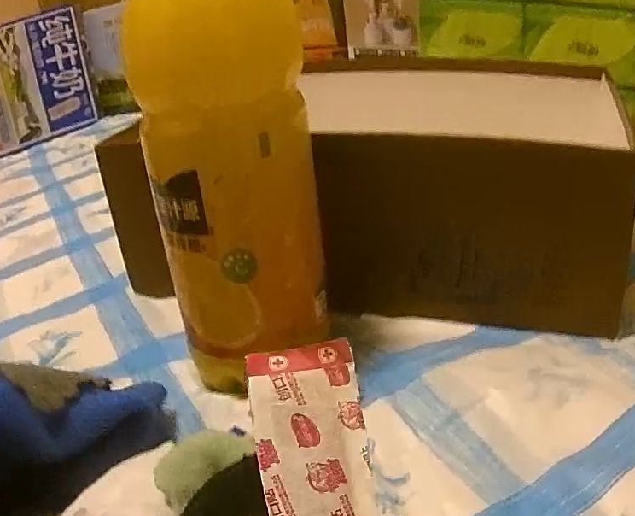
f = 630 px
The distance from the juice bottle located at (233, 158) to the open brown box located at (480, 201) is 13.6 cm.
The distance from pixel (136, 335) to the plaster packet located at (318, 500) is 30.9 cm.
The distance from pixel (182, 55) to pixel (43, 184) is 58.3 cm.
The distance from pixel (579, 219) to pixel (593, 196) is 1.6 cm.
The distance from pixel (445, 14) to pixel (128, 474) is 62.6 cm.
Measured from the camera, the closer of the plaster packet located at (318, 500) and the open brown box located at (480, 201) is the plaster packet.
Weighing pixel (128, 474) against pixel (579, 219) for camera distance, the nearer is pixel (128, 474).
